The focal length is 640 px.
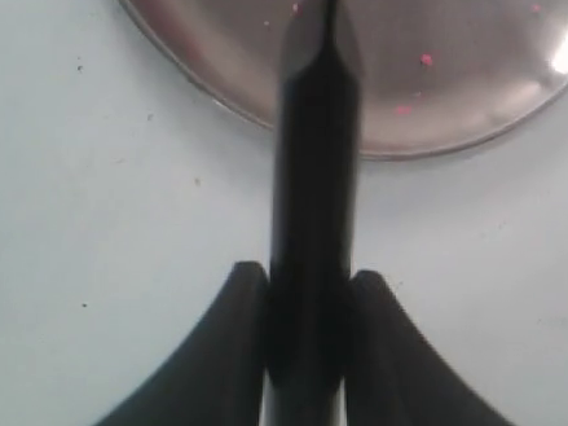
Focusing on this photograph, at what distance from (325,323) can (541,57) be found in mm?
216

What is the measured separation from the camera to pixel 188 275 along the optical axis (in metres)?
0.26

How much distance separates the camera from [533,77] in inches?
10.65

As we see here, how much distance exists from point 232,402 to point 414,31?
0.703 ft

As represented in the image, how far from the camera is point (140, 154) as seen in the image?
0.25 meters

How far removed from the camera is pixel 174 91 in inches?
9.76

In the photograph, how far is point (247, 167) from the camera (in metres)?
0.26

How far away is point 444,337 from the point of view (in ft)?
0.94

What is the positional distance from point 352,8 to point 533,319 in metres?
0.17

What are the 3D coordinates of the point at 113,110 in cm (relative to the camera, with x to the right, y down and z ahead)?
(-6.5, -3.9, 24.4)

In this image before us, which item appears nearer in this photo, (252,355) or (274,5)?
(252,355)

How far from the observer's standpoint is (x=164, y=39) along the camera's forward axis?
0.23m

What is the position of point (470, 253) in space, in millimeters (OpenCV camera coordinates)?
(84, 18, 286)

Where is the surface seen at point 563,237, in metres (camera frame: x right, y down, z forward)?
(0.130, 0.011, 0.294)

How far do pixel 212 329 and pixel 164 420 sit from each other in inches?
0.84

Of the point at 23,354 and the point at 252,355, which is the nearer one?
the point at 252,355

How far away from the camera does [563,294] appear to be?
298 mm

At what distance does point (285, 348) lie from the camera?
0.09 metres

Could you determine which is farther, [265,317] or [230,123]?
[230,123]

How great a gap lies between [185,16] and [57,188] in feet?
0.26

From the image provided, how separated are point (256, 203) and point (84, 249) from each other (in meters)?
0.07
